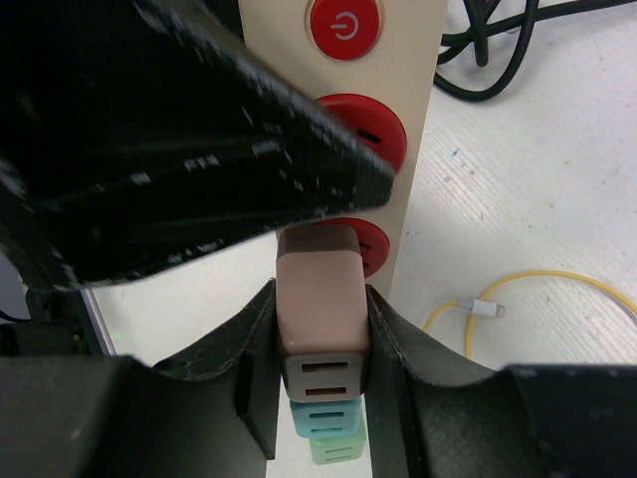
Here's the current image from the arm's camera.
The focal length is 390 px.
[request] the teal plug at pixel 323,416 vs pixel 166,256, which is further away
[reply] The teal plug at pixel 323,416 is deeper.
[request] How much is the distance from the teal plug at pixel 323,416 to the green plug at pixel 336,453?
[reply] Straight line: 3.8 cm.
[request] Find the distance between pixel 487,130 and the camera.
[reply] The depth is 25.9 cm.
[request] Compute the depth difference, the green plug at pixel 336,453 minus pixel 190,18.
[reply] 10.5 cm farther.
